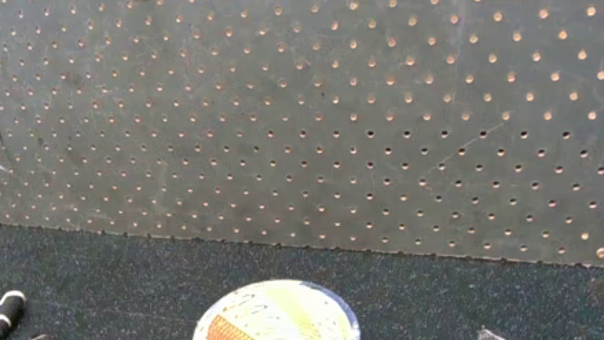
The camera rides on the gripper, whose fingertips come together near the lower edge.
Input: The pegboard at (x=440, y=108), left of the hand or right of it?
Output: In this image, the pegboard sits on the gripper's right.
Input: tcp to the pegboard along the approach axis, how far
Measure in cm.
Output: Moving straight along its axis, the tool tip reaches the level of the pegboard after 25.0 cm.
